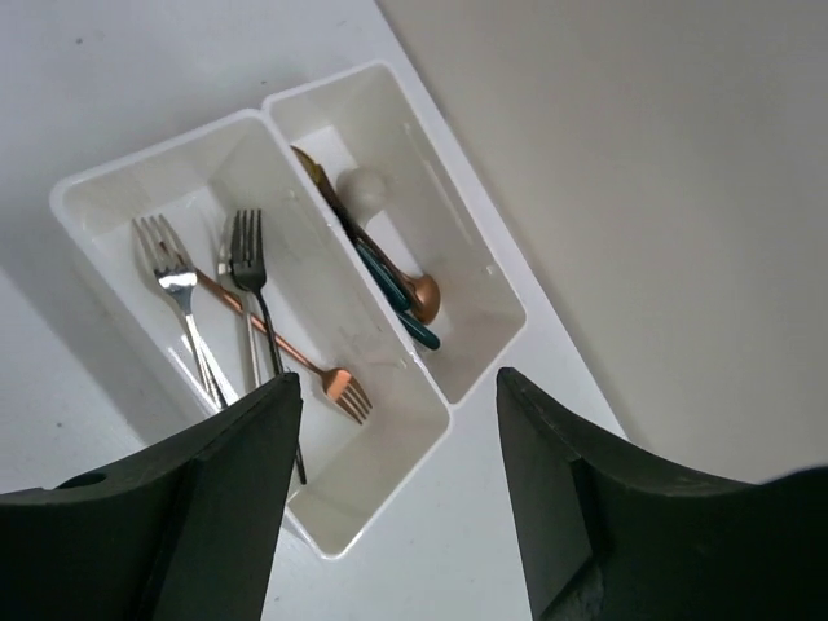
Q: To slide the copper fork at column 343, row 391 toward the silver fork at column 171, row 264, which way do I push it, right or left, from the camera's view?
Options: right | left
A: left
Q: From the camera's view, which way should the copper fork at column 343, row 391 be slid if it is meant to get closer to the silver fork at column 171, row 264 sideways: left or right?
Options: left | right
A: left
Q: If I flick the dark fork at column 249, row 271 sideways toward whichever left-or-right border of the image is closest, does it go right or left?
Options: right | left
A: left
